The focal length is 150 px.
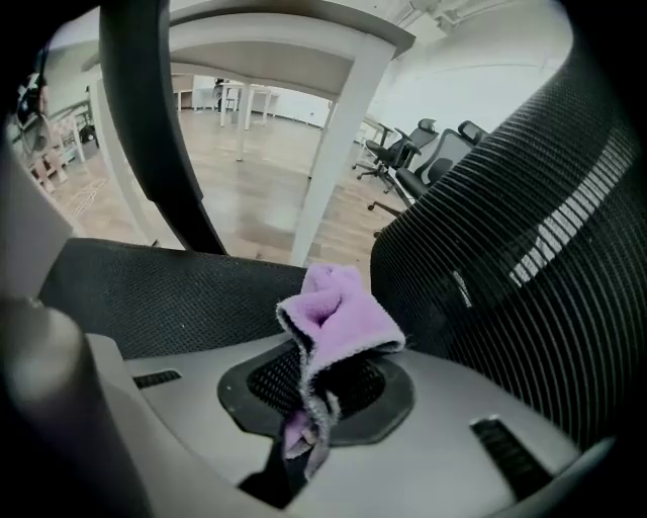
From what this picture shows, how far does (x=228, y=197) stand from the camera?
0.851 m

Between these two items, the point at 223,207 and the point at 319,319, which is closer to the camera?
the point at 319,319

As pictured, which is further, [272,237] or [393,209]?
[393,209]

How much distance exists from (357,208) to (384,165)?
1053 millimetres

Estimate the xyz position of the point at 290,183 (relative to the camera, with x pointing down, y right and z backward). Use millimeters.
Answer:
(-596, -273, -1165)

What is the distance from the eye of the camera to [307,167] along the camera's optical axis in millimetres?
1474

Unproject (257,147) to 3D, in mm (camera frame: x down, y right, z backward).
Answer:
(-1284, -783, -1486)

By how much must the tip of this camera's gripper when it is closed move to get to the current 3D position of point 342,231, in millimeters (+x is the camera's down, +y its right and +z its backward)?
(-223, 128, -897)

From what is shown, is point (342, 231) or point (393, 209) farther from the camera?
point (393, 209)

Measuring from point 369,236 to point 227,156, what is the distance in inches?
59.50

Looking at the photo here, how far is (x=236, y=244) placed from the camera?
2.235ft

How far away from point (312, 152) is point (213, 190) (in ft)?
5.114

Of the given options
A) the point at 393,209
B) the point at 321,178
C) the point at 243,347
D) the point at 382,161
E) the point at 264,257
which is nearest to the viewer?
the point at 243,347

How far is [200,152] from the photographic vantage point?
111.3 cm

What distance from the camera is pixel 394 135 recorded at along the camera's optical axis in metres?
1.967

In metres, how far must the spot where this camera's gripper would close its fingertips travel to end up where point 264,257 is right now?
0.649

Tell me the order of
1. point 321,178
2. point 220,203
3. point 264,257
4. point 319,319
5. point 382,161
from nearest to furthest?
point 319,319 < point 321,178 < point 264,257 < point 220,203 < point 382,161

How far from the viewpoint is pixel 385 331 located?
0.232 feet

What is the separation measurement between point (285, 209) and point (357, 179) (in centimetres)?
120.2

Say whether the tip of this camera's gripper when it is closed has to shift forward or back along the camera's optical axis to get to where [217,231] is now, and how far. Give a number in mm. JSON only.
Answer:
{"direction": "forward", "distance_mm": 582}

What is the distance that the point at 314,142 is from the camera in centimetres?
229.2

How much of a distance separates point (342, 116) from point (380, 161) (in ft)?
6.440

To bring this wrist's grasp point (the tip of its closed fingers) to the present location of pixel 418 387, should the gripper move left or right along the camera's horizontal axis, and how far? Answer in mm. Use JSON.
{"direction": "right", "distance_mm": 46}

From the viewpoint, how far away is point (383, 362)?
0.064m

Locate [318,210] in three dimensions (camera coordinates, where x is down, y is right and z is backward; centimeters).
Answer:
(-11.3, -1.3, -36.8)

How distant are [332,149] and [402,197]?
6.475ft

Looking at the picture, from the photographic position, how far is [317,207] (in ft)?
1.193
